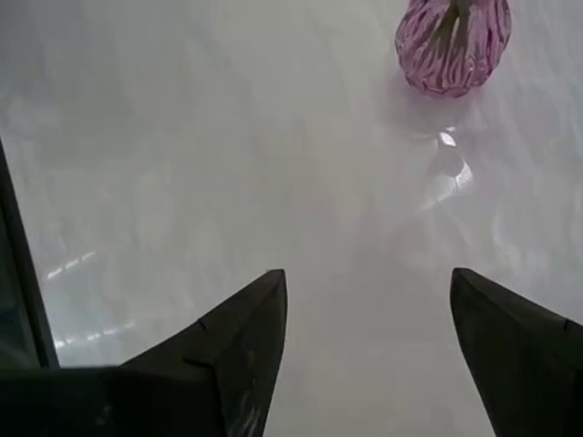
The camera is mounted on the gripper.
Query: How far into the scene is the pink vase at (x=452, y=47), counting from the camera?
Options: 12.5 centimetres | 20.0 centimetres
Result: 20.0 centimetres
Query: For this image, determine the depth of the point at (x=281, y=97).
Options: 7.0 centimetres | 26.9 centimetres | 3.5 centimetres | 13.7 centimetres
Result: 26.9 centimetres
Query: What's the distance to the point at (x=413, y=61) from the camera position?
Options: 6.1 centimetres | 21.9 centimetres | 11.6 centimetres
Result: 21.9 centimetres
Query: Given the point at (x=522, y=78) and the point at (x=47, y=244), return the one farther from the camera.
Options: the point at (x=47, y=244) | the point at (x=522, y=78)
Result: the point at (x=47, y=244)
